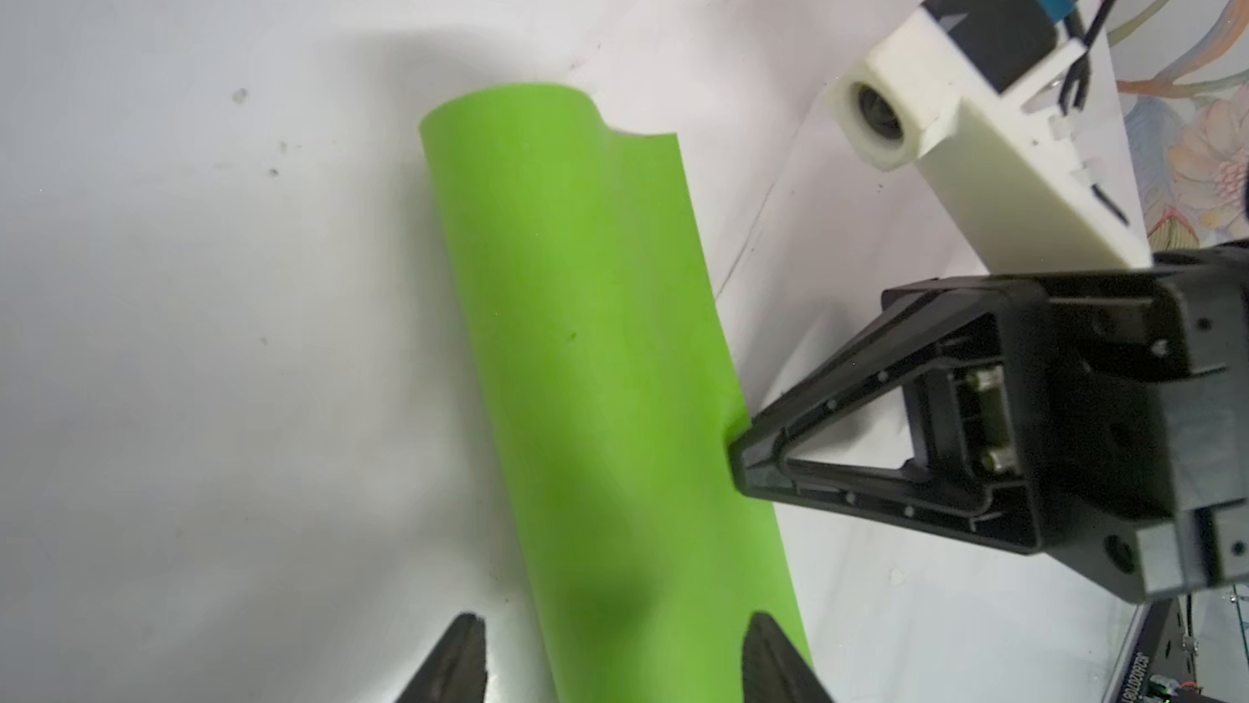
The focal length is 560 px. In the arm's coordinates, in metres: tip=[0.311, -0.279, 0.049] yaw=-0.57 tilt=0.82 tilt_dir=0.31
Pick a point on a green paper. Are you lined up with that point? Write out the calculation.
Green paper: at (653, 554)
Where the gripper would land if lowered straight down: (549, 617)
Gap right in the image ≈ 0.016 m
Gap up in the image ≈ 0.012 m
Image right, in the arm's axes = (cos(yaw), sin(yaw)) = (cos(-0.57), sin(-0.57)) = (0.842, -0.540)
Image up, in the arm's axes = (-sin(yaw), cos(yaw)) = (0.540, 0.842)
Move = gap right × image right + gap up × image up = 0.016 × (0.842, -0.540) + 0.012 × (0.540, 0.842) = (0.020, 0.001) m
New position = tip + move = (0.311, -0.279) + (0.020, 0.001) = (0.331, -0.278) m
Distance to move = √(0.020² + 0.001²) = 0.02002 m
Lined up (within 0.02 m)? 0.02002 ≥ 0.02, so no
